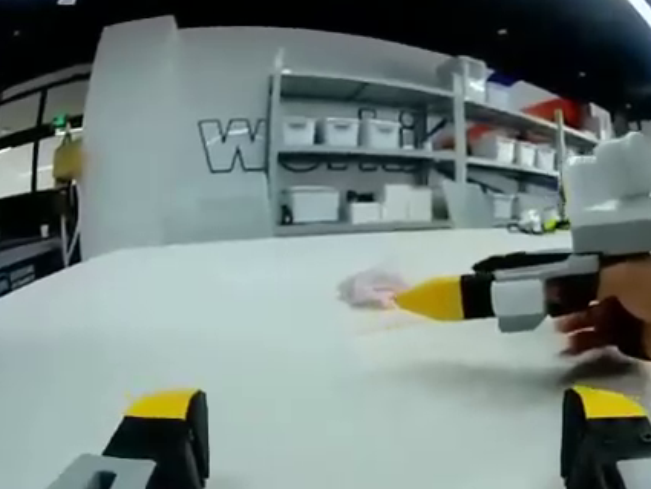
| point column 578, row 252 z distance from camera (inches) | 6.2 |
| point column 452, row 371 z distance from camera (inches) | 7.8 |
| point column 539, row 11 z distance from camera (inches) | 91.1 |
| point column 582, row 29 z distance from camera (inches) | 91.3 |
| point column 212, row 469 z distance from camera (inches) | 4.7 |
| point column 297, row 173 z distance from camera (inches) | 120.5 |
